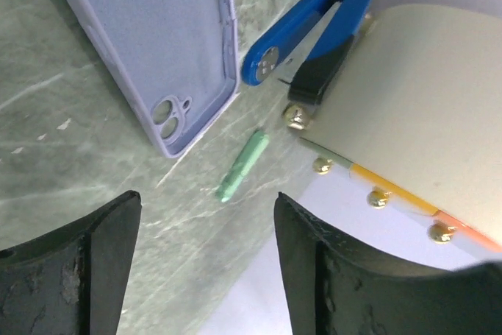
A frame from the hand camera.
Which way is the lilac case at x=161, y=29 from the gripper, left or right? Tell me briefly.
The lilac case? left.
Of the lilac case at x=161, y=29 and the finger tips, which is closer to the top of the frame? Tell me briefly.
The lilac case at x=161, y=29 is closer to the top edge than the finger tips.
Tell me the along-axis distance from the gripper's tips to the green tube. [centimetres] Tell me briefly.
13.5 cm.
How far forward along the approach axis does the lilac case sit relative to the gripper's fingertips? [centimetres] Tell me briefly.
6.5 cm ahead.
